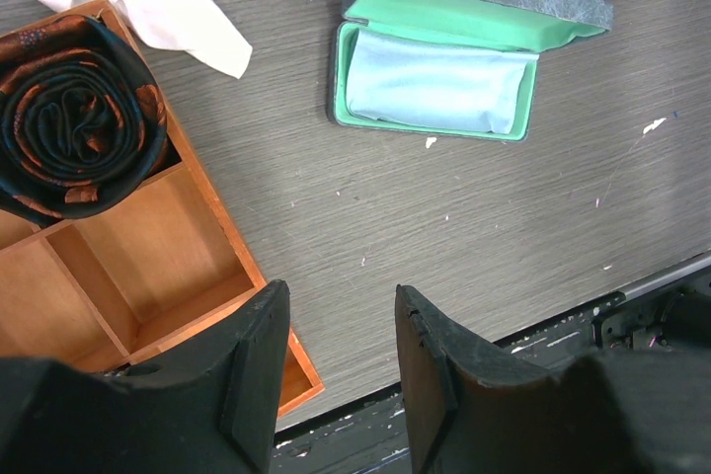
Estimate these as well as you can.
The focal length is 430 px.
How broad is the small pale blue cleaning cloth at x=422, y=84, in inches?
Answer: 2.3 inches
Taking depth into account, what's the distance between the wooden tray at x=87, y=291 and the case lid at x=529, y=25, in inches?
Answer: 12.3 inches
